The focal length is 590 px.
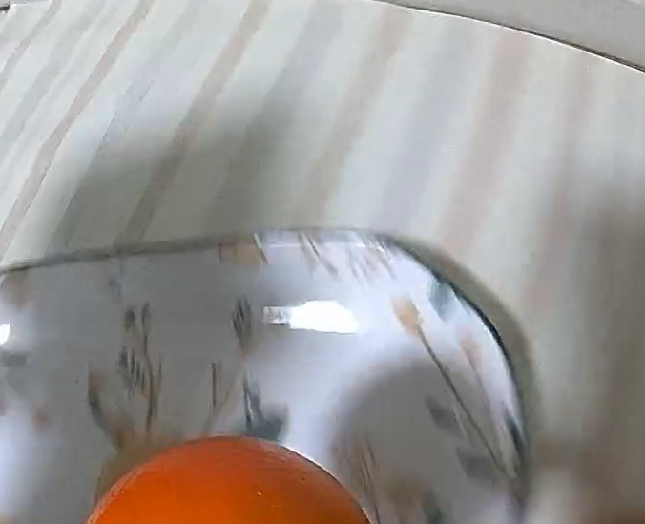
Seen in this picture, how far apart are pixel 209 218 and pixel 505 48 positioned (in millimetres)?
175

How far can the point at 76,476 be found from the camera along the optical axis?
0.732 feet

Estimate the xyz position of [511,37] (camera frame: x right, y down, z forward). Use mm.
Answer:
(101, -122, 286)

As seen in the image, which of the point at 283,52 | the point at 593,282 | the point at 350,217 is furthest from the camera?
the point at 283,52

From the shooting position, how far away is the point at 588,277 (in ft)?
0.751

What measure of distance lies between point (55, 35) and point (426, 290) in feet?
1.033

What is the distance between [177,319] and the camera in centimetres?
24.1

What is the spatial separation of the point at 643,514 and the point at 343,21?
0.276m

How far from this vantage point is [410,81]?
284 mm

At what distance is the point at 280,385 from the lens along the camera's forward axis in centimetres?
22.4

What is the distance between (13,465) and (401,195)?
0.700ft

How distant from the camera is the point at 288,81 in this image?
0.977 feet

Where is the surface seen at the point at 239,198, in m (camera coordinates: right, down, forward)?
(-0.038, -0.030, 0.273)

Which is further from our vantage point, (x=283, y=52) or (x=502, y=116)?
(x=283, y=52)

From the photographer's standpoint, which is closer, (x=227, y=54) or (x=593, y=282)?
(x=593, y=282)

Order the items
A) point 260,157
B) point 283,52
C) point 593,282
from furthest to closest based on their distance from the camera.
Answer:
point 283,52 > point 260,157 > point 593,282

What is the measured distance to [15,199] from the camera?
30.5 centimetres

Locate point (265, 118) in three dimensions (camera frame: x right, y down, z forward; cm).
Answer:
(-2.6, -7.2, 29.0)

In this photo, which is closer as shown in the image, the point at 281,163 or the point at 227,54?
the point at 281,163

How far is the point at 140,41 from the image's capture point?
13.25 inches

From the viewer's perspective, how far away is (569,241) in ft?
0.776

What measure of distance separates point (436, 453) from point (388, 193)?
11.5 cm

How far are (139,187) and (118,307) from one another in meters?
0.073
